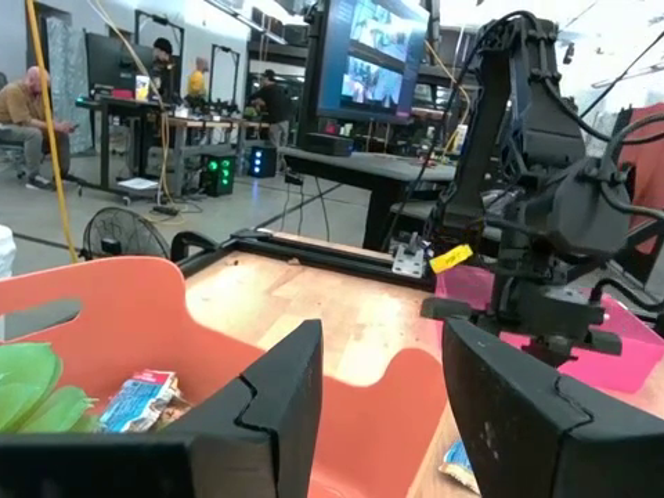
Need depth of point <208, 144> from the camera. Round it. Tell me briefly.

Maybe 5.0 metres.

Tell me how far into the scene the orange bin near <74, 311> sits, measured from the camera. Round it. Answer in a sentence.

The camera is 0.3 metres from the orange bin near <74, 311>.

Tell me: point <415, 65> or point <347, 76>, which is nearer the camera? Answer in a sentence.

That would be point <347, 76>.

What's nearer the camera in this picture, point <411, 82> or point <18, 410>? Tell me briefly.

point <18, 410>

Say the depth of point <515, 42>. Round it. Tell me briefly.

About 0.5 metres.

